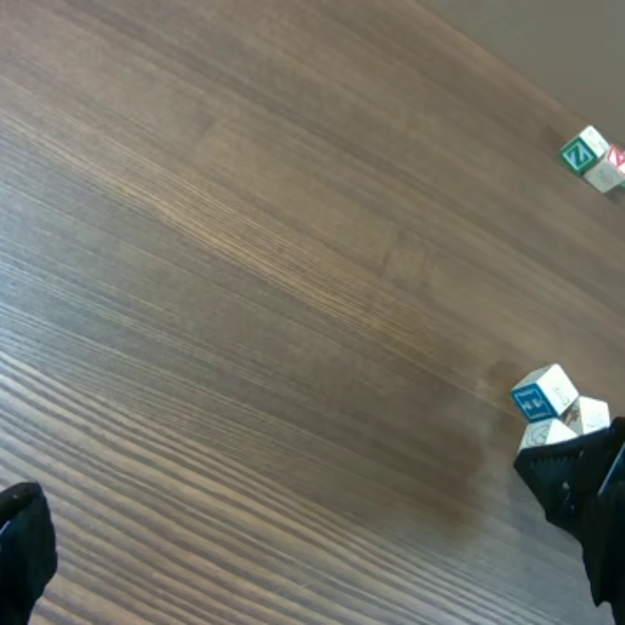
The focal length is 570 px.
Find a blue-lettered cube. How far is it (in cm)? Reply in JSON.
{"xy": [544, 393], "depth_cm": 40.4}
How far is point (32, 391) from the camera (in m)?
0.296
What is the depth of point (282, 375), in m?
0.358
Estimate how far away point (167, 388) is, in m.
0.325
